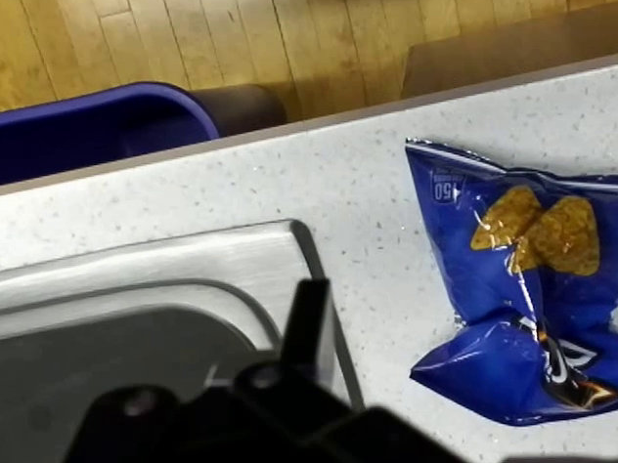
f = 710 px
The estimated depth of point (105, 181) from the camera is 38 centimeters.
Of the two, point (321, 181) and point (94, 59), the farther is point (94, 59).
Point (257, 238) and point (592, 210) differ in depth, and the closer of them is point (592, 210).
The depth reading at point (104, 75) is 127 centimeters.
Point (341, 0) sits 116 centimeters from the camera.
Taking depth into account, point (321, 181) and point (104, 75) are 100 centimeters apart.
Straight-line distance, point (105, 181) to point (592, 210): 24 centimeters.
